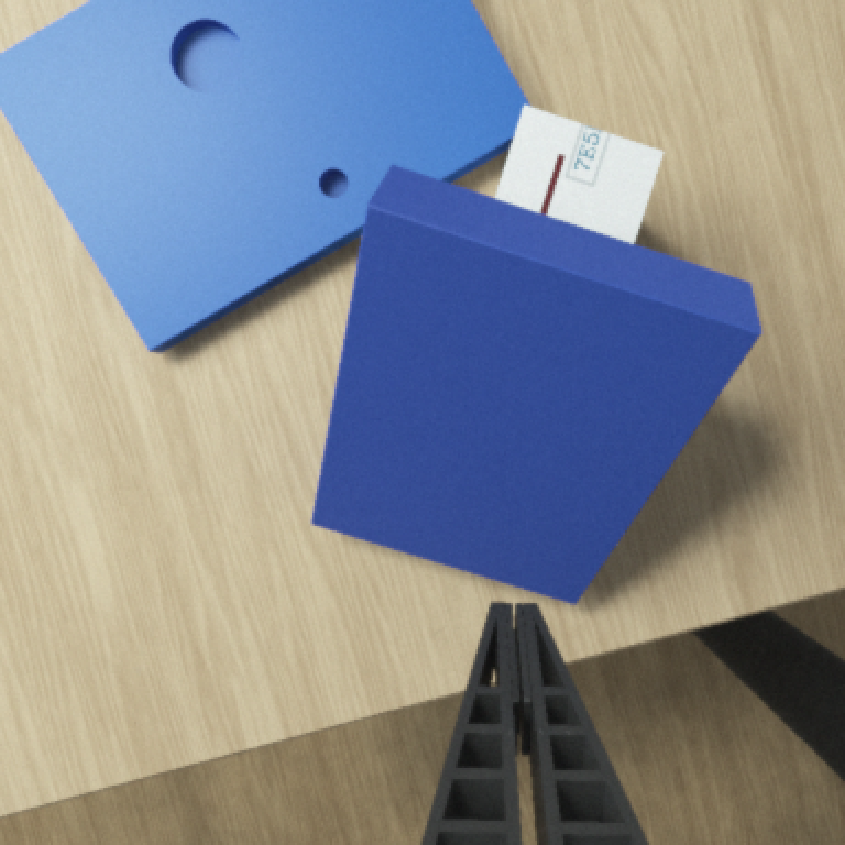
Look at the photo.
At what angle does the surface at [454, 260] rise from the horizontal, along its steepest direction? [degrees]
41
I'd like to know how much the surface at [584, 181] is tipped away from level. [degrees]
0
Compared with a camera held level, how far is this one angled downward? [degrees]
87
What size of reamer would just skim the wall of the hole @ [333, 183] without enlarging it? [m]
0.012
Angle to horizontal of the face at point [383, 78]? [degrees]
0
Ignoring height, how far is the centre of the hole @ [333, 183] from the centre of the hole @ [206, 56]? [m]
0.068
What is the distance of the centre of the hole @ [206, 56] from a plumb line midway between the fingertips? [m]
0.212
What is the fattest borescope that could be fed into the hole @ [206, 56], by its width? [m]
0.028
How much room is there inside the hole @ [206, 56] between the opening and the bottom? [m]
0.007
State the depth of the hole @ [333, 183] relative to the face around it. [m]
0.008
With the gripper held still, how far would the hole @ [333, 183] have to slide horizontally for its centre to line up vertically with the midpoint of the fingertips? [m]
0.147
